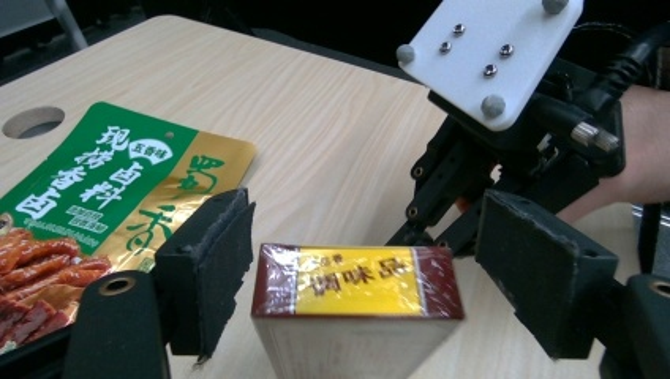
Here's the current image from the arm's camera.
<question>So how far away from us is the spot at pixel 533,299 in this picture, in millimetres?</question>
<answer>78 millimetres</answer>
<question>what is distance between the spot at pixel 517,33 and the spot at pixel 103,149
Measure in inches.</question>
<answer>12.3 inches</answer>
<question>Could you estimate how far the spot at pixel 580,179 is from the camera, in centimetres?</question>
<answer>14.3 centimetres</answer>
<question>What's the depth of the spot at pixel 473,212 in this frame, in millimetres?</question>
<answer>163 millimetres</answer>
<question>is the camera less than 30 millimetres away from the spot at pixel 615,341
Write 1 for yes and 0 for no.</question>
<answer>0</answer>
